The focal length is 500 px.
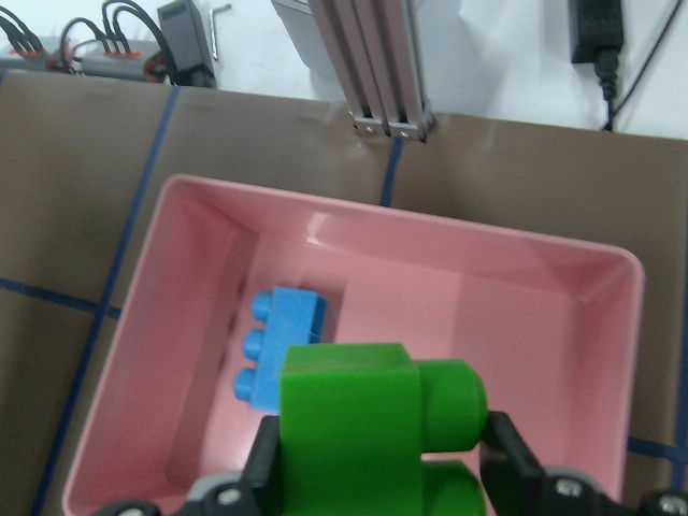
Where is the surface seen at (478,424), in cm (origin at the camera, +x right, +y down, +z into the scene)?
(3.8, 4.7, 14.2)

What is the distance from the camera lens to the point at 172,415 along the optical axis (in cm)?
41.9

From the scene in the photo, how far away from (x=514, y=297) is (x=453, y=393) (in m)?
0.269

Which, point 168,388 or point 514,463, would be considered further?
point 168,388

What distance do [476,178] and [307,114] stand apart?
0.565ft

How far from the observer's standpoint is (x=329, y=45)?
1.132 feet

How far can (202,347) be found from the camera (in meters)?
0.440

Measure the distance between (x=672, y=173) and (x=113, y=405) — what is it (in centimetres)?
45.7

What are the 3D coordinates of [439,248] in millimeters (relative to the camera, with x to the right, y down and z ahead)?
(67, -7, 362)

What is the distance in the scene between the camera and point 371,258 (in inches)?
16.74

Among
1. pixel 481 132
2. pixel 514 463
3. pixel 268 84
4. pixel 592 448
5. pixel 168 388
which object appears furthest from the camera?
pixel 268 84

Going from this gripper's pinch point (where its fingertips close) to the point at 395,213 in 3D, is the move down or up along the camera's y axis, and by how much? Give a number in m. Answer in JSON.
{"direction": "up", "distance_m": 0.087}

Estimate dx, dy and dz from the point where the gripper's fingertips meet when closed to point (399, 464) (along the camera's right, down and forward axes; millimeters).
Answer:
(3, -2, -25)

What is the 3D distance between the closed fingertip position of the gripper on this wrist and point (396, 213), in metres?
0.186

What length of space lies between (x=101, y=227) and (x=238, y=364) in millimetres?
210

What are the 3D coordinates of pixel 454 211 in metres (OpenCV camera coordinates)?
(0.091, -0.040, 0.423)

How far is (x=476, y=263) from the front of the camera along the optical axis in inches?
14.60

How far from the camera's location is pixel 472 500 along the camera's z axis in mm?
142

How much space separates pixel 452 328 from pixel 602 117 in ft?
0.910

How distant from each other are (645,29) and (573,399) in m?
0.380

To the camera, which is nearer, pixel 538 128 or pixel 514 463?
pixel 514 463

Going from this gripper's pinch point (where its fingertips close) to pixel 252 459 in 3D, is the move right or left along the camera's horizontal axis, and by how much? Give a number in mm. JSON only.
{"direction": "left", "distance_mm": 36}

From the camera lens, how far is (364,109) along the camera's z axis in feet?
1.381

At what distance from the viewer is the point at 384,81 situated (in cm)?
37.0

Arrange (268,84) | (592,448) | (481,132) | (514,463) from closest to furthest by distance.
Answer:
(514,463), (592,448), (481,132), (268,84)

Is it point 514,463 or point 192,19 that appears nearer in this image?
point 514,463

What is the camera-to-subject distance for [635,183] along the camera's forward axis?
1.300 feet
